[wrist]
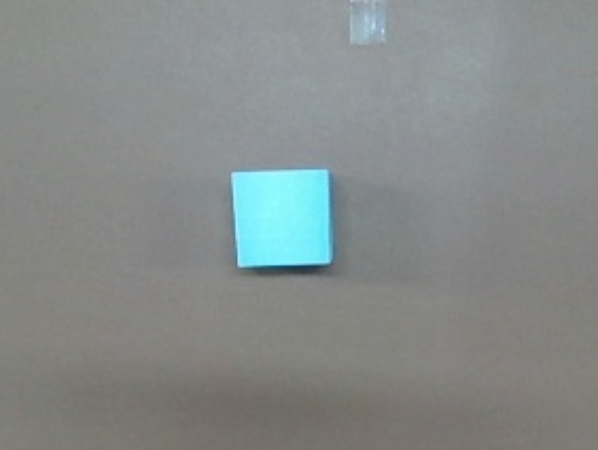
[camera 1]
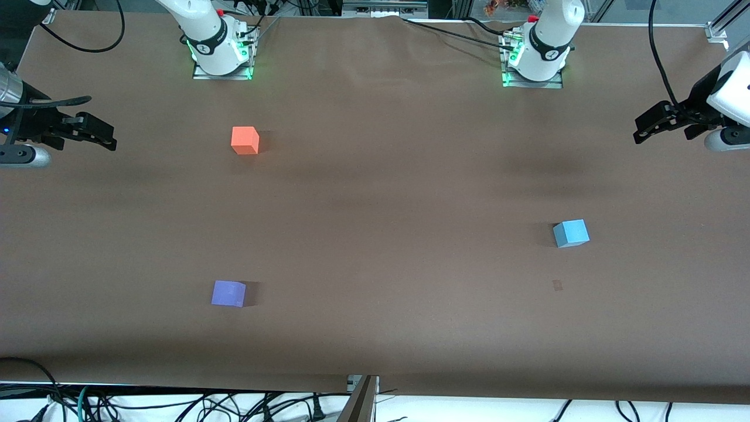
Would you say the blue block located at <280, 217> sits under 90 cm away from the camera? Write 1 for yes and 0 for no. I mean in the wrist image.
1
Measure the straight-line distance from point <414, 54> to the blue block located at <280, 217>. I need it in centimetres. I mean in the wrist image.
15.0 cm.
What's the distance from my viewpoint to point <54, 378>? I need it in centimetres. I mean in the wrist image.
60.1 cm.
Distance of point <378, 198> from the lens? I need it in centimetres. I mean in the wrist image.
58.5 cm.
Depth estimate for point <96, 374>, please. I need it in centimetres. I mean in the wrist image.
60.0 cm.
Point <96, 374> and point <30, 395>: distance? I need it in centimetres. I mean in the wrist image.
5.3 cm.
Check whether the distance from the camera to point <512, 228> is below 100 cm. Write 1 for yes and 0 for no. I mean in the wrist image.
1
